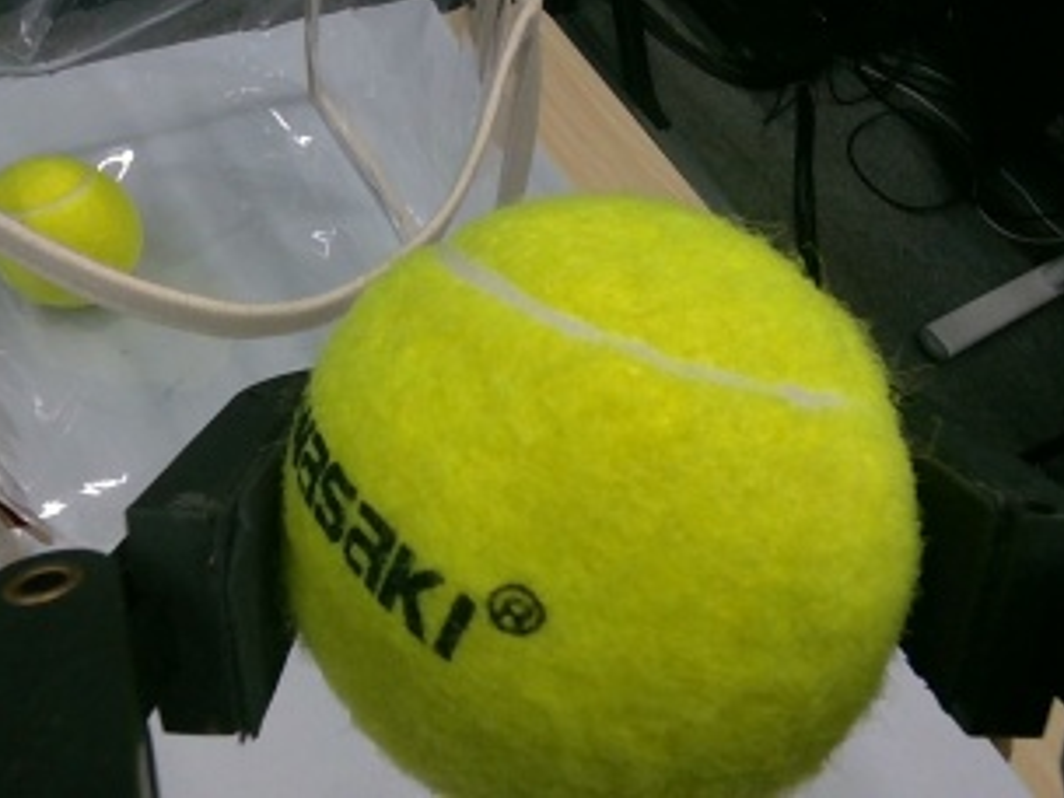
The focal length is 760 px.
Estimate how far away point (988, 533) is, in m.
0.071
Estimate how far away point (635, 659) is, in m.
0.058
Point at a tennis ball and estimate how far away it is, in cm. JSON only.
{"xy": [593, 498], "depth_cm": 5.9}
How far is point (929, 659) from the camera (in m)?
0.079
